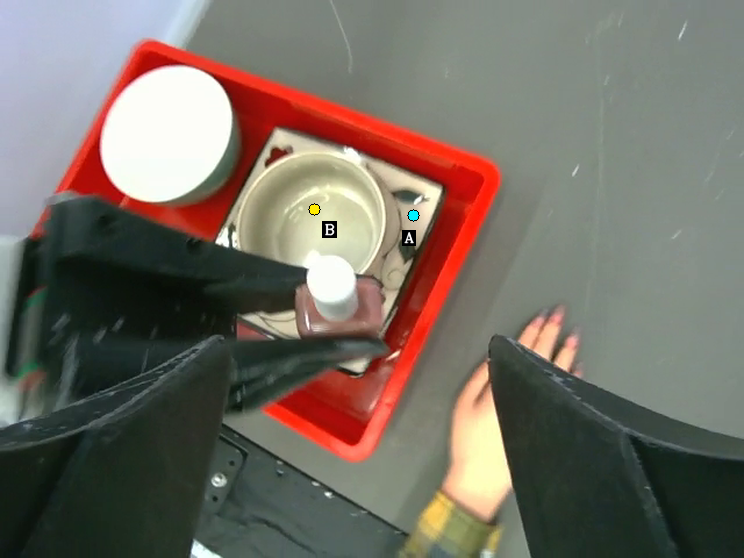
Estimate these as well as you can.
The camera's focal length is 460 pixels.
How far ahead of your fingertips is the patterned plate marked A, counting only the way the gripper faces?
26.7cm
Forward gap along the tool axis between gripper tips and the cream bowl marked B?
28.5cm
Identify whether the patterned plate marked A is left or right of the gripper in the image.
right
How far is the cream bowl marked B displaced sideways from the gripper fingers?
left by 5.5cm
